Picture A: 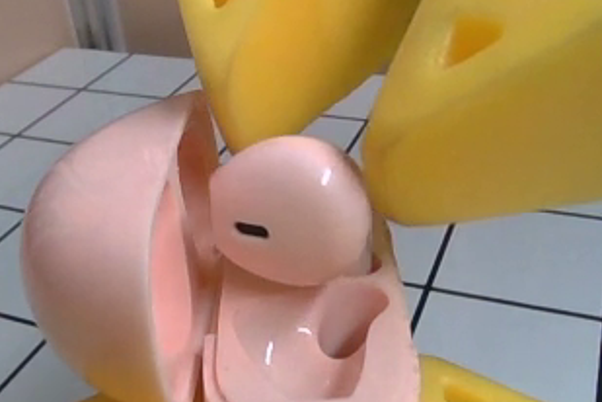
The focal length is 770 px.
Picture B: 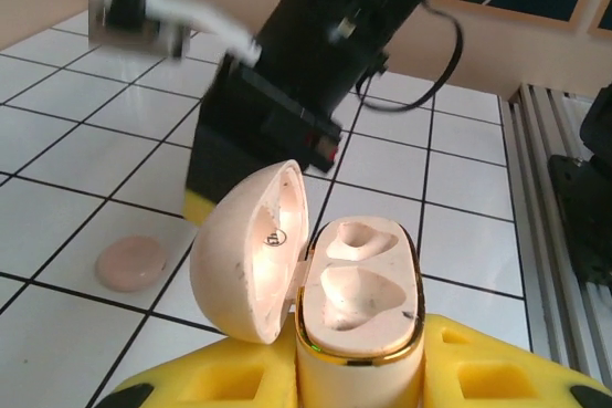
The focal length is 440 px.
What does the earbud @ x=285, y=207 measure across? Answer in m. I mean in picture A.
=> 0.016m
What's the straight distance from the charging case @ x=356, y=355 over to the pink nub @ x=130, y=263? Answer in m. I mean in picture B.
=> 0.332m
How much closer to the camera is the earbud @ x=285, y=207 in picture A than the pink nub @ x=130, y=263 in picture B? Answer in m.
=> 0.270m
